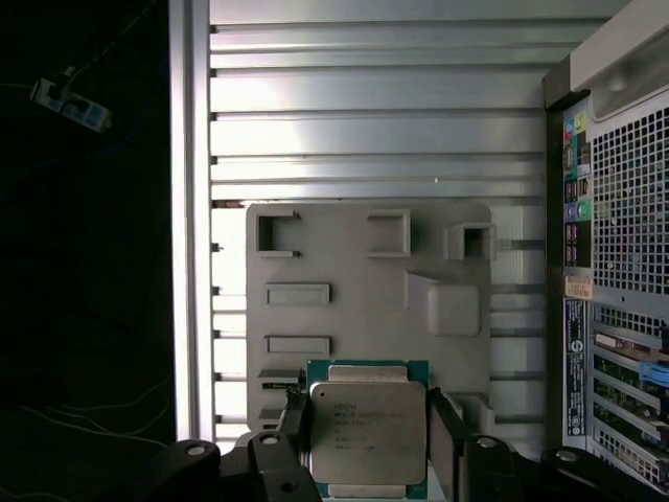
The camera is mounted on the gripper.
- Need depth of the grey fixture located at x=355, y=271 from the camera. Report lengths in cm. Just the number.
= 36.8
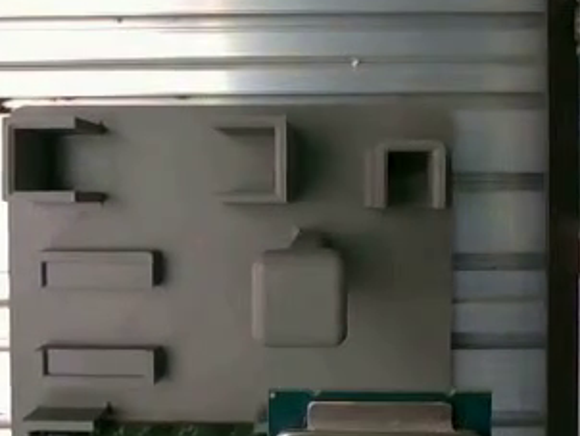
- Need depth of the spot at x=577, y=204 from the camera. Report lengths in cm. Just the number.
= 35.3
